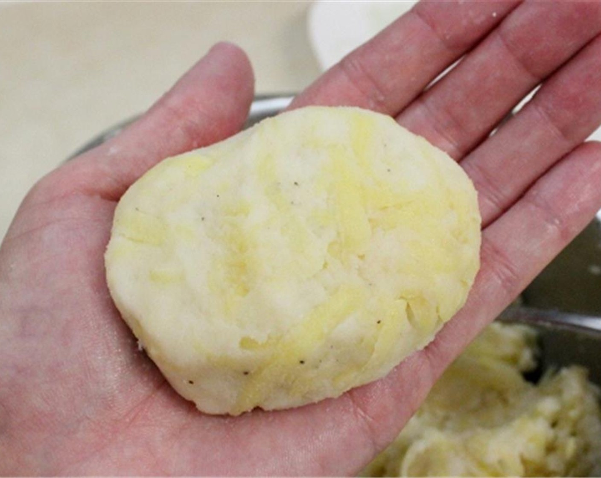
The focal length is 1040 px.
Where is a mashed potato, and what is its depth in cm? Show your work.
Location: (292, 257)
Endpoints: (121, 308), (475, 203)
Size in pixels = √((475 - 121)² + (308 - 203)²) = 369 px
Physical size ≈ 8.4 cm
Distance from the camera = focal length × physical size / size in pixels = 1040 × 8.4 / 369 = 23.7 cm
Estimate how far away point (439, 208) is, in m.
0.244
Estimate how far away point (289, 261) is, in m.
0.231
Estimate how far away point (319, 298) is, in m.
0.230
